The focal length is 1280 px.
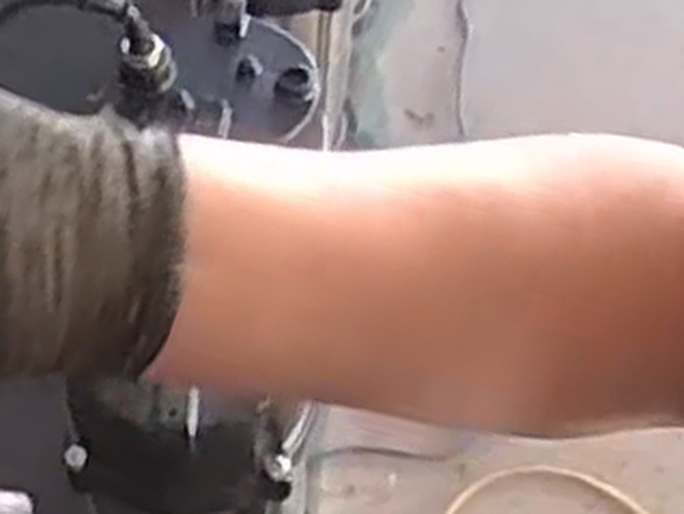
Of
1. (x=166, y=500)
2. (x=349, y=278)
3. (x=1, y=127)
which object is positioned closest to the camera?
(x=1, y=127)

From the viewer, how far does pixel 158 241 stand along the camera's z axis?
34.4 centimetres

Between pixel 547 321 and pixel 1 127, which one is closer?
pixel 1 127

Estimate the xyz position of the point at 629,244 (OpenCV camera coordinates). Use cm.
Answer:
(9.3, -0.4, 41.8)

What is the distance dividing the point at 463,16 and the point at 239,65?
1682mm

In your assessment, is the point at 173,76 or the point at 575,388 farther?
the point at 173,76

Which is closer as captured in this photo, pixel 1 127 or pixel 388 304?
pixel 1 127

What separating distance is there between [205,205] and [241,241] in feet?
0.052

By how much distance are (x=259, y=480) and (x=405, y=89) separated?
1625mm

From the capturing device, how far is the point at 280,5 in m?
0.841

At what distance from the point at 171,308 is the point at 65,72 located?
73.5 centimetres

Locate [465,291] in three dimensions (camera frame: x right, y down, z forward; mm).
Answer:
(38, 11, 400)

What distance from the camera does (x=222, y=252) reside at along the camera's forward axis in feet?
1.181

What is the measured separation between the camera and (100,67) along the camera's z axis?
3.420 feet

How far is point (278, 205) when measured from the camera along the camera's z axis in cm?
36.5

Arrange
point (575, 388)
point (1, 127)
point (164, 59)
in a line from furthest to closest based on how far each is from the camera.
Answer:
point (164, 59) → point (575, 388) → point (1, 127)

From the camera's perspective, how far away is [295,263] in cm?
37.2

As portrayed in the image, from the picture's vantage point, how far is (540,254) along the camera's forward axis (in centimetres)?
40.7

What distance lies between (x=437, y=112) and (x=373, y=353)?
1827 millimetres

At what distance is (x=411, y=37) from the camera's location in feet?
7.282

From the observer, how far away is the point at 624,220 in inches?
16.48

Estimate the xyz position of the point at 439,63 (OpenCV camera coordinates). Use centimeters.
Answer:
(16.9, -33.4, 221.6)
